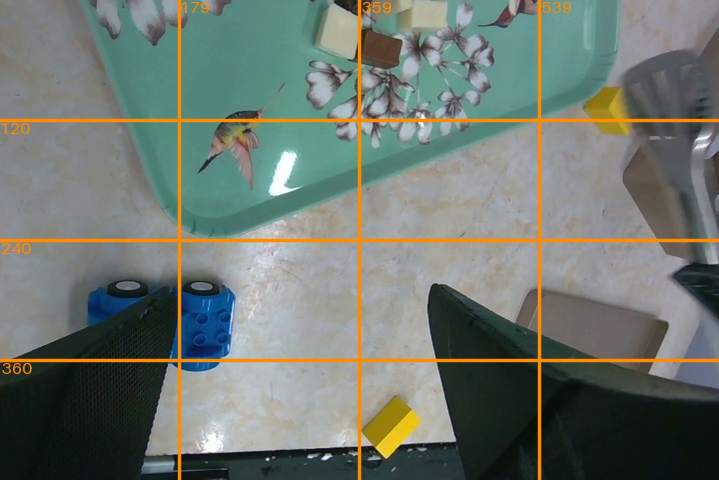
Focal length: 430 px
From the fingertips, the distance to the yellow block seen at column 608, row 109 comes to 42.9 centimeters.
